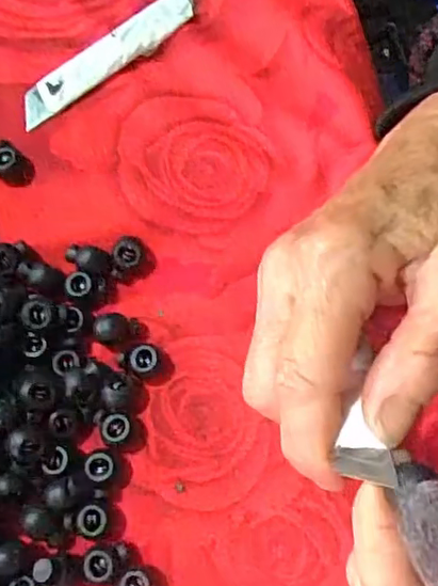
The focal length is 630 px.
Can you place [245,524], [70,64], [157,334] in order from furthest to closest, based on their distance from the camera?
[70,64] > [157,334] > [245,524]

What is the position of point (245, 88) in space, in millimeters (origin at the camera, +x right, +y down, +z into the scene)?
(13, -98, 301)

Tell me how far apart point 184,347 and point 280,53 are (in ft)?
0.485

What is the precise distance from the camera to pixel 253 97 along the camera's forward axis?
0.981ft

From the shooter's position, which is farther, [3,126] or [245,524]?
[3,126]

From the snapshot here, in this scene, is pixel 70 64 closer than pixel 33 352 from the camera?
No

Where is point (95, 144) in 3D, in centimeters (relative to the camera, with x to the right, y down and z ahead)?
(-5.9, -7.0, 29.9)

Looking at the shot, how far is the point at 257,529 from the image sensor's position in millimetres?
250

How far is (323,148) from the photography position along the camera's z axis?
0.930ft

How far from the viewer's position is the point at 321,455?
0.189 m

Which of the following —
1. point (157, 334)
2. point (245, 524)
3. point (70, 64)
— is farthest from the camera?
point (70, 64)

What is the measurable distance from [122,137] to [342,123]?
10.3 centimetres

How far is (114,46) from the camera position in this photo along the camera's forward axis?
0.311 m

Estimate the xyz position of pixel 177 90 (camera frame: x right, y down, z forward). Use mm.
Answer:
(-20, -99, 307)

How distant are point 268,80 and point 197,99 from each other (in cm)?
3.5

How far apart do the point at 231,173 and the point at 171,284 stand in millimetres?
58

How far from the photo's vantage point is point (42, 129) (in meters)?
0.304

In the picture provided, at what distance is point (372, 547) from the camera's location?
0.180 m

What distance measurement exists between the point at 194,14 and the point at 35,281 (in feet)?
0.512

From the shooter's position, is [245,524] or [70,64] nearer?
[245,524]

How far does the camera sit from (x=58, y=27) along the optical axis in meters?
0.321

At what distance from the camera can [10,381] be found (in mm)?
258

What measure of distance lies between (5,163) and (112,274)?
71 mm
